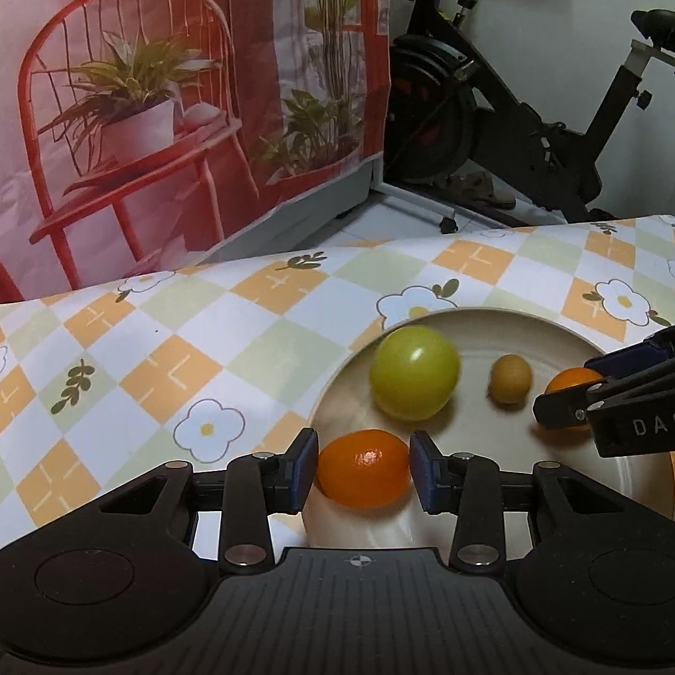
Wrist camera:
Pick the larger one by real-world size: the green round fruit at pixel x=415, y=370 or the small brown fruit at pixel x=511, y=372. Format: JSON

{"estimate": "green round fruit"}

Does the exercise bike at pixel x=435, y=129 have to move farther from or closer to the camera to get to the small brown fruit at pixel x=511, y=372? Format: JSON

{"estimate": "closer"}

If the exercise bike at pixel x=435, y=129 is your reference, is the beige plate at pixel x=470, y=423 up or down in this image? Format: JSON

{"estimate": "down"}

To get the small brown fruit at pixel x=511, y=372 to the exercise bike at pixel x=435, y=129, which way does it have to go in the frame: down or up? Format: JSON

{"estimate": "up"}

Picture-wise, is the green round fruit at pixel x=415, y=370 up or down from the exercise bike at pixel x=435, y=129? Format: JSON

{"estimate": "down"}

